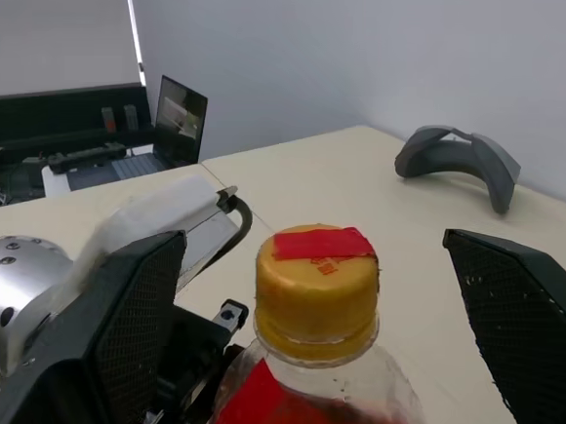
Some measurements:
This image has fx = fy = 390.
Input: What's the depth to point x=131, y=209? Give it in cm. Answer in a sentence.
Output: Point x=131, y=209 appears at a camera distance of 10.2 centimetres.
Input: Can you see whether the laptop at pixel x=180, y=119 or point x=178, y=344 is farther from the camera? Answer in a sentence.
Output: Ranking the laptop at pixel x=180, y=119 and point x=178, y=344 by depth, the farther comes out as the laptop at pixel x=180, y=119.
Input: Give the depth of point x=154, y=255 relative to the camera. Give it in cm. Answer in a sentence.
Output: The estimated depth of point x=154, y=255 from the camera is 7.9 centimetres.
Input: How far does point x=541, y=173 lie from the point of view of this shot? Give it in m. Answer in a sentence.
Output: From the viewpoint of this photo, point x=541, y=173 is 0.576 metres away.
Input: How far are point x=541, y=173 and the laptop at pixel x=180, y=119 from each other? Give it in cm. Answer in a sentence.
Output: The laptop at pixel x=180, y=119 lies at a distance from point x=541, y=173 of about 73.1 centimetres.
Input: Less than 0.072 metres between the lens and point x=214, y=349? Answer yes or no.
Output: No
